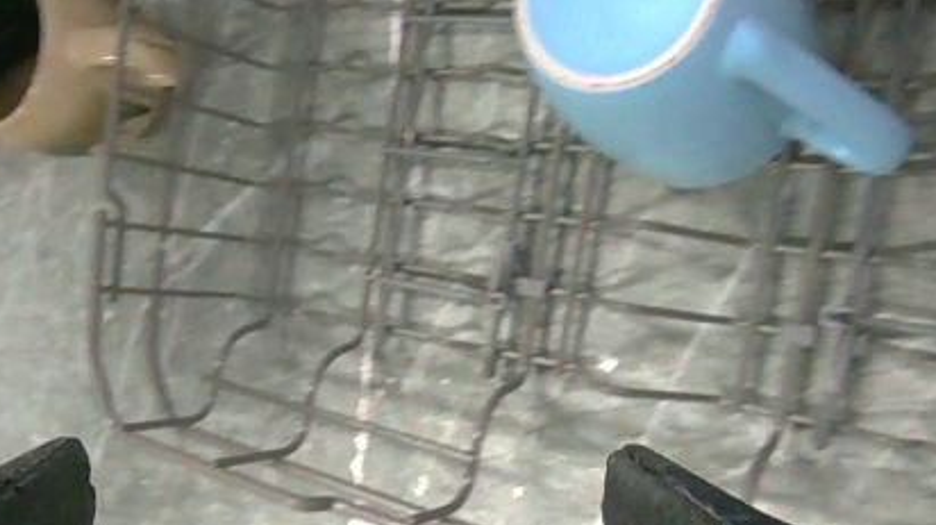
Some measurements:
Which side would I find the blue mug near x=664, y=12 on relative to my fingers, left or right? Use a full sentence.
To reach the blue mug near x=664, y=12, the hand has to go right.

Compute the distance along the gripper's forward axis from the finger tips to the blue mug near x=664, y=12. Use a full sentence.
The along-axis distance from the fingertips to the blue mug near x=664, y=12 works out to 13.2 centimeters.

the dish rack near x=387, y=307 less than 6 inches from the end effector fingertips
no

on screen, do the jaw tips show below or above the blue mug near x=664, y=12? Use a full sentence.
In the frame, the jaw tips are below the blue mug near x=664, y=12.

